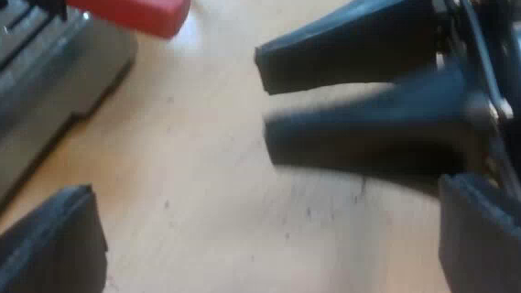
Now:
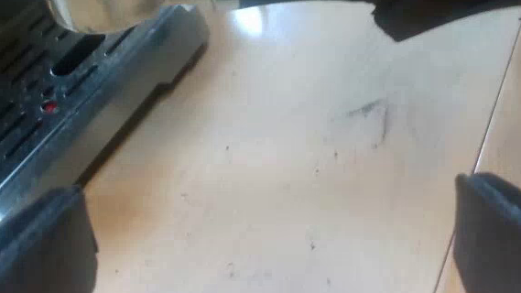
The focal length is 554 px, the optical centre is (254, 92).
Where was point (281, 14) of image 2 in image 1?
[224, 25]
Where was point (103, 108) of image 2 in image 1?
out of view
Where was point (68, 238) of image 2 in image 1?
on the gripper
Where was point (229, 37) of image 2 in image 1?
[162, 51]
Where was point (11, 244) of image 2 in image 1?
on the gripper
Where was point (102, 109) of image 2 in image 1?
out of view
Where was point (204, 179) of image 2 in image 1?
[136, 249]
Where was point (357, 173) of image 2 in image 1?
[338, 236]
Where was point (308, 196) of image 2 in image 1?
[279, 271]
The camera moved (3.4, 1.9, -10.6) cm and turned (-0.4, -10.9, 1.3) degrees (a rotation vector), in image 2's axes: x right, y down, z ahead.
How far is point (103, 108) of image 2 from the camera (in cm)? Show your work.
Same point in image 1: out of view, so can't triangulate
Estimated depth ≈ 40.5 cm
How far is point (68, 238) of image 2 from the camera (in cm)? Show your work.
Same point in image 1: it moves with the camera, so can't triangulate
Estimated depth ≈ 10.7 cm
